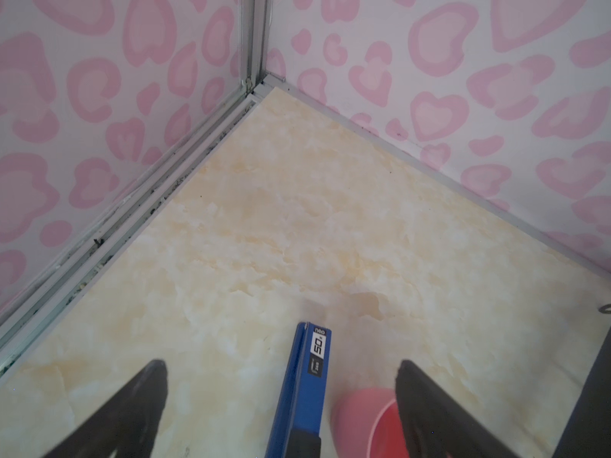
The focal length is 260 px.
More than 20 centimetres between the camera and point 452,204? Yes
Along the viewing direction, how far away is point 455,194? Roughly 41.0 centimetres.
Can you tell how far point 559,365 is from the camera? 33.7 centimetres from the camera.
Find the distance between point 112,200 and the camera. Somewhere near 32.1 centimetres.
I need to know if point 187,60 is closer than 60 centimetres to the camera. Yes
